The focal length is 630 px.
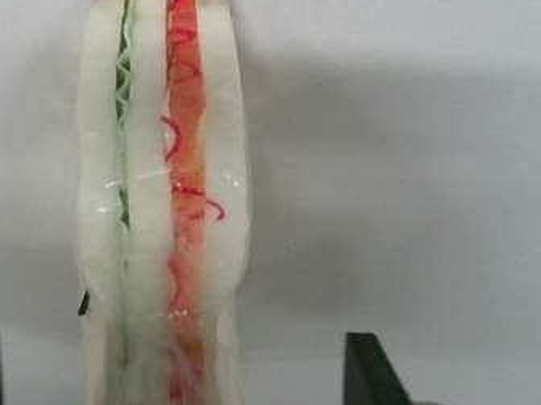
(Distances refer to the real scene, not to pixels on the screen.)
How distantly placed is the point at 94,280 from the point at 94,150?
34 mm

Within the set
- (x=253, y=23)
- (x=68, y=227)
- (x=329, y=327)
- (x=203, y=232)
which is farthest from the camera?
(x=329, y=327)

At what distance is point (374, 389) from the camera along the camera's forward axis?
0.126 meters

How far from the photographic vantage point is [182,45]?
0.174m

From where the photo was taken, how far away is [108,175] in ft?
0.524

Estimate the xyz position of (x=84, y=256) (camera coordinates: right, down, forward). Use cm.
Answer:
(-4.7, 1.4, 15.7)

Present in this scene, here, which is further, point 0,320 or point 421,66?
point 0,320

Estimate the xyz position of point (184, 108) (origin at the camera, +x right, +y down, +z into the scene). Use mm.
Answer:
(-23, -25, 165)

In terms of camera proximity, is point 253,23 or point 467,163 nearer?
point 253,23

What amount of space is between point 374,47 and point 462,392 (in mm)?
163

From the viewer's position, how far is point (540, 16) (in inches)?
9.19

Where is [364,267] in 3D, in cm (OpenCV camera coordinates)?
(3.8, 2.6, 26.5)

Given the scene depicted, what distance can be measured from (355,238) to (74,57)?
13.1cm

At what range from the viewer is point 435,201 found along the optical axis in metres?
0.258

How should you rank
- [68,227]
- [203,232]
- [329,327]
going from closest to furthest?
[203,232] < [68,227] < [329,327]

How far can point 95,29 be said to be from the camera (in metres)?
0.179

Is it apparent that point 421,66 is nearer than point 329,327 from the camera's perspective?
Yes

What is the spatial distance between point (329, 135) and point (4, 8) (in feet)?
0.421

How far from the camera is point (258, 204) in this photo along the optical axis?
0.249 metres

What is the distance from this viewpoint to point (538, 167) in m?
0.257

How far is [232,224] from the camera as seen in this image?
6.37 inches

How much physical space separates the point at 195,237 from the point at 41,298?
12.4 cm

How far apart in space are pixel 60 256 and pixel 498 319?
0.614ft
